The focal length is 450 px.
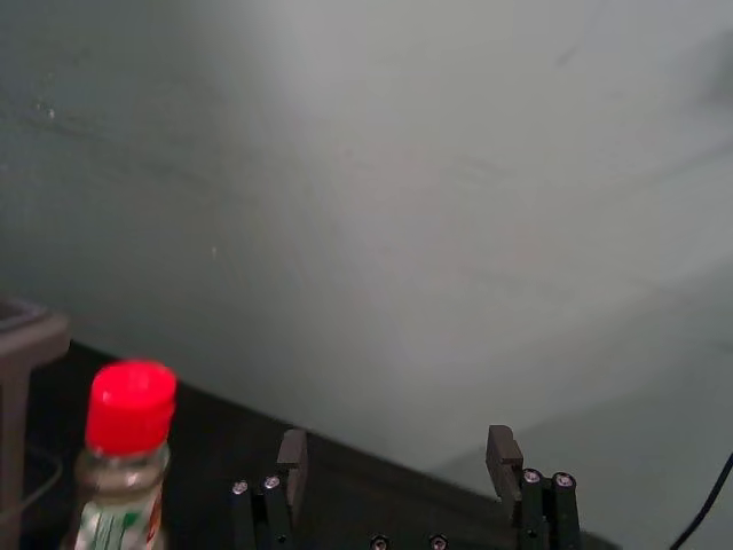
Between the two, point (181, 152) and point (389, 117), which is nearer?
point (389, 117)

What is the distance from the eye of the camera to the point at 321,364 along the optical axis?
0.744 m

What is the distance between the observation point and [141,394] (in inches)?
6.63

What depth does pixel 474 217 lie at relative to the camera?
2.104ft

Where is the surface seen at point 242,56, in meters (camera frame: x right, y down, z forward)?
(-0.179, -0.318, 0.650)

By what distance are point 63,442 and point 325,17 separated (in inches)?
22.97

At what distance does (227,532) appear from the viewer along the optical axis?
30.9 cm

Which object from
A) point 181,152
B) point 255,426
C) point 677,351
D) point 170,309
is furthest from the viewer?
point 170,309

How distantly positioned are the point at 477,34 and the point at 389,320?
416mm

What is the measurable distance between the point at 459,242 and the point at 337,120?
248 mm

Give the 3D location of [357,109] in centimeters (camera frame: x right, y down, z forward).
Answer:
(-1.1, -23.6, 63.7)

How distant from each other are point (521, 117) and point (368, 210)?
0.244 m

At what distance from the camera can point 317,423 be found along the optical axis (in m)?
0.774

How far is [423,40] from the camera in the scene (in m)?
0.599

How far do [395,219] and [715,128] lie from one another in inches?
16.49

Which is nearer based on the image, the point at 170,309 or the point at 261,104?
the point at 261,104

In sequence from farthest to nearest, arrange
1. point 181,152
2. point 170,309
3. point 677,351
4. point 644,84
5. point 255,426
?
1. point 170,309
2. point 181,152
3. point 677,351
4. point 644,84
5. point 255,426

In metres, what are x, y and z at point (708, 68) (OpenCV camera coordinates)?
(0.417, -0.253, 0.544)

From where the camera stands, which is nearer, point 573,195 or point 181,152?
point 573,195

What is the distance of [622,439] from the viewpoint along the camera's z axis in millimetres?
680

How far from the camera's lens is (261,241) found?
2.335 ft

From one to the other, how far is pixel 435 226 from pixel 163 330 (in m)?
0.504

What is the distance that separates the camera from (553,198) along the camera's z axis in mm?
615
